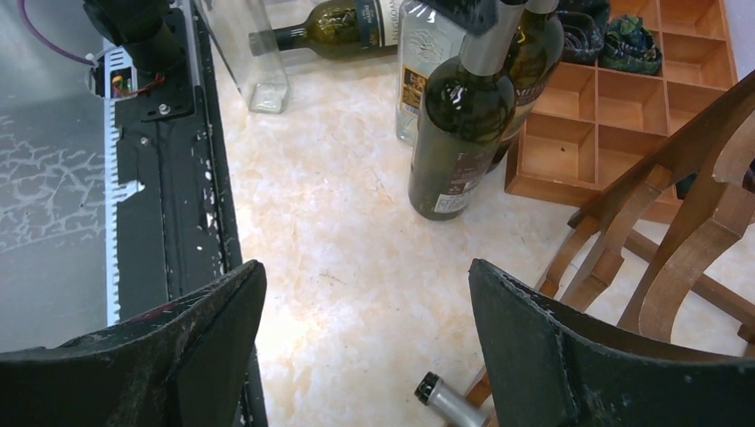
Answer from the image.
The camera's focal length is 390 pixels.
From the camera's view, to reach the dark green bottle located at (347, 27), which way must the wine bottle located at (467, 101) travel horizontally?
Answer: left
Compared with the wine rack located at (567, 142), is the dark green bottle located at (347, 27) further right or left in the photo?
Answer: left
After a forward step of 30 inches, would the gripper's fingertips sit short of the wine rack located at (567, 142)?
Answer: nope
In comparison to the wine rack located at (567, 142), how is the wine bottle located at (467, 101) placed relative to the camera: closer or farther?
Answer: closer
